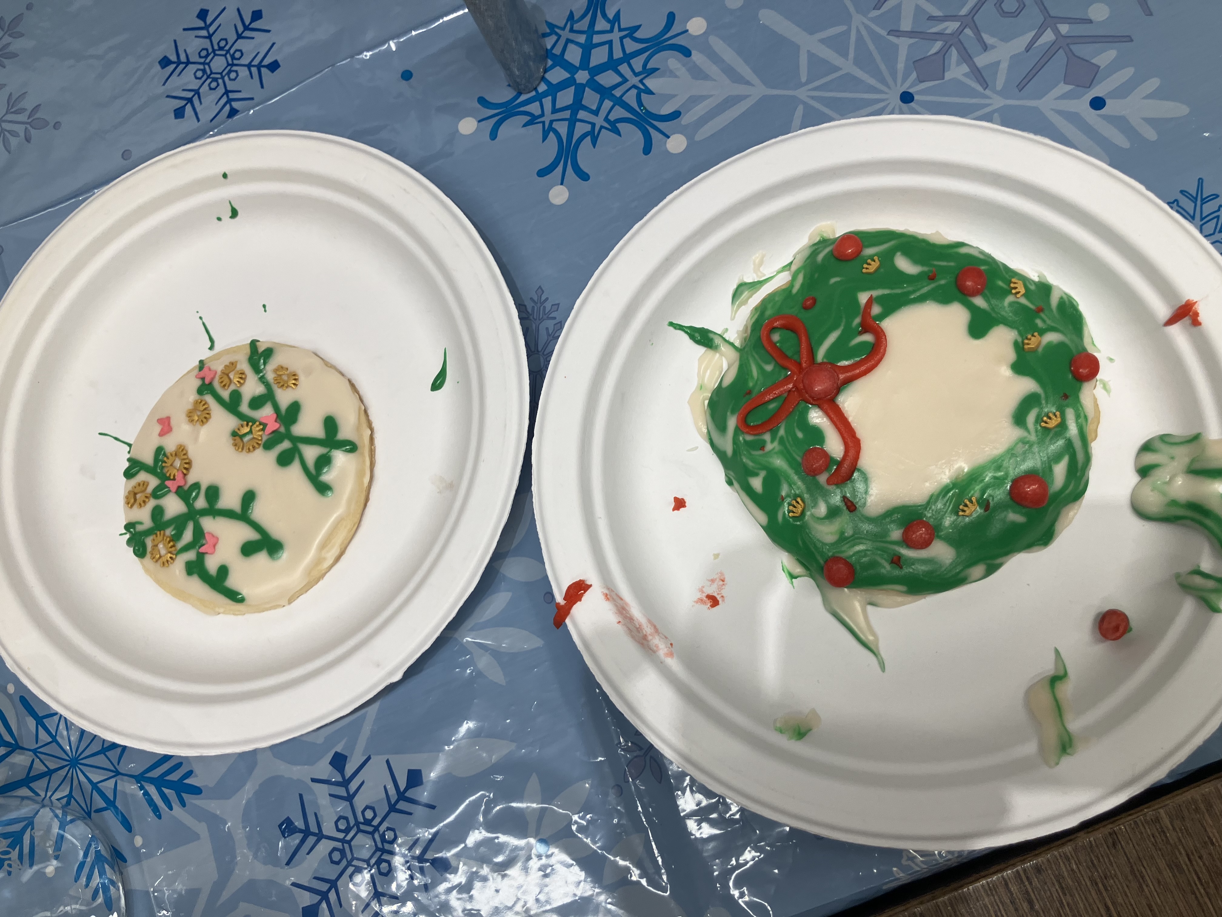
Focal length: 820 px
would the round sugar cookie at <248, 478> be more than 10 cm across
No
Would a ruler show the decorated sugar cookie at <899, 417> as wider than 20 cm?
No
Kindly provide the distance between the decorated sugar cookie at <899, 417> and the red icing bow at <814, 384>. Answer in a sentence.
In the real scene, the decorated sugar cookie at <899, 417> and the red icing bow at <814, 384> are separated by 2.0 cm, point to point.
